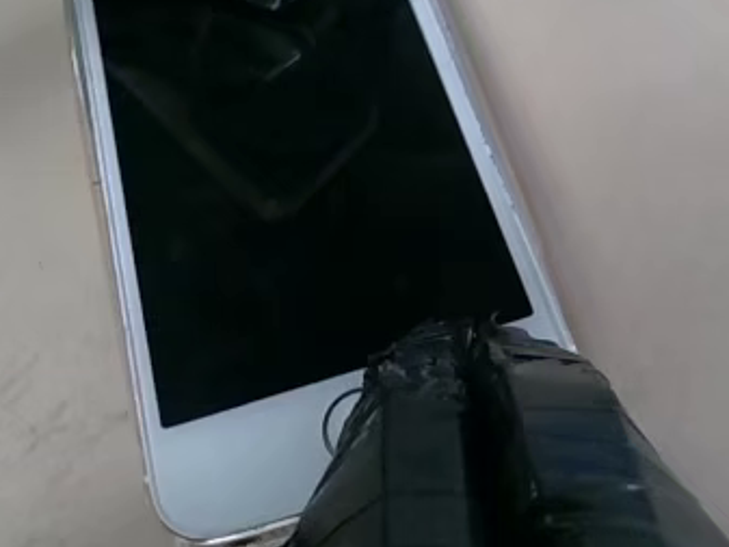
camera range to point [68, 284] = 5in
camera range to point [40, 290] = 5in
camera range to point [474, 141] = 5in
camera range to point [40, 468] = 5in
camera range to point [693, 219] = 5in
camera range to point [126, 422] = 5in
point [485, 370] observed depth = 3in
